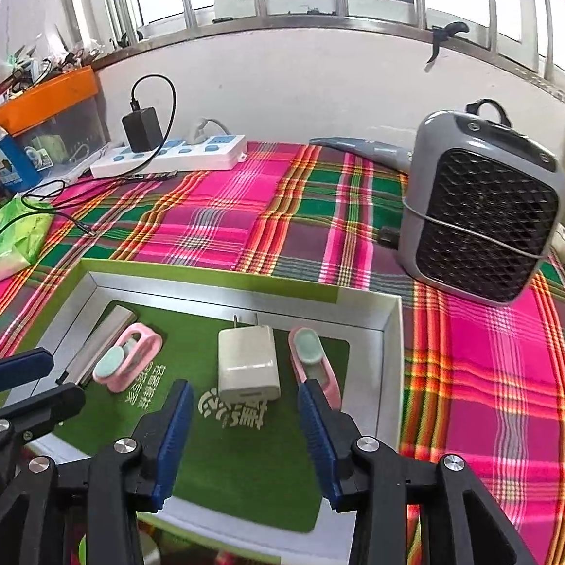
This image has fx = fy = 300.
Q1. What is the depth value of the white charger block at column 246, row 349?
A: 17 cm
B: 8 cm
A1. A

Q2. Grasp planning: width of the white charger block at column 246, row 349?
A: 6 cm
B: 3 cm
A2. B

